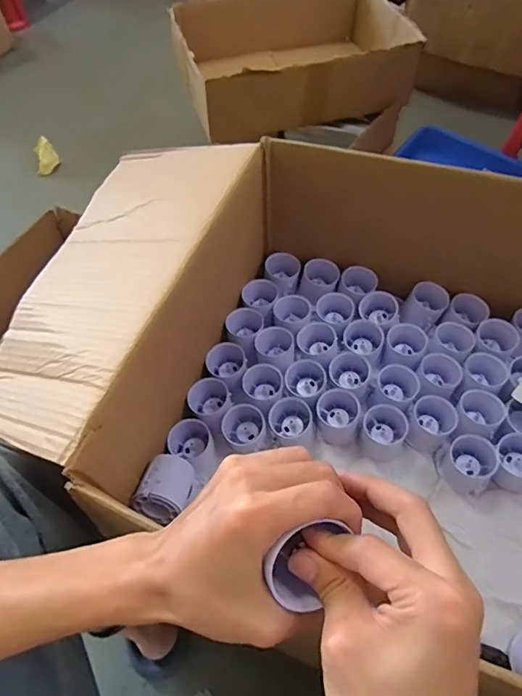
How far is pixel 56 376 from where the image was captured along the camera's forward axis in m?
0.443

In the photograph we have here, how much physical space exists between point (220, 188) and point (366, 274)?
263 millimetres

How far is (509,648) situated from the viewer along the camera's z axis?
0.483 m

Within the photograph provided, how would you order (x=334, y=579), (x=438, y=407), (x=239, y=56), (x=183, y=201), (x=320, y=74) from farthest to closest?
(x=239, y=56)
(x=320, y=74)
(x=438, y=407)
(x=183, y=201)
(x=334, y=579)

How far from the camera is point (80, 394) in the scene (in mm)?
407

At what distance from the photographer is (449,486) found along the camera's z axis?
1.881 ft

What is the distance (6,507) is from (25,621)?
0.135 meters

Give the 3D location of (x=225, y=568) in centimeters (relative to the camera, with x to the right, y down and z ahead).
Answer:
(-1.8, 11.1, 24.2)

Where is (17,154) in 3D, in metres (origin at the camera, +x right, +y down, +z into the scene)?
(-0.706, -0.559, 1.357)

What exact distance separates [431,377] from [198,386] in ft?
1.007

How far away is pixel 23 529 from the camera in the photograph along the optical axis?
374 mm

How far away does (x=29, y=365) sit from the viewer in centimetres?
47.6

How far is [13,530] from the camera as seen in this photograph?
362 millimetres

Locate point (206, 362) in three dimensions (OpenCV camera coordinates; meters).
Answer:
(-0.071, 0.019, 0.628)

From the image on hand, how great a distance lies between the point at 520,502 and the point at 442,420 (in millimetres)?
122

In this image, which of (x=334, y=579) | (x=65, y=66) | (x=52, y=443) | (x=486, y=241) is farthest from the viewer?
(x=65, y=66)

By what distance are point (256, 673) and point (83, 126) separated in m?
1.470

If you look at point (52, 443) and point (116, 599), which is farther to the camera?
point (52, 443)

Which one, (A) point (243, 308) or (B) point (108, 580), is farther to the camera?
(A) point (243, 308)

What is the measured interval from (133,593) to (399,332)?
500 mm

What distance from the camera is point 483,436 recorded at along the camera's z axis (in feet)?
1.872

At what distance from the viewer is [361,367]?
0.630 m

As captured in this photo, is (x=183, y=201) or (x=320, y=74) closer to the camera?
(x=183, y=201)
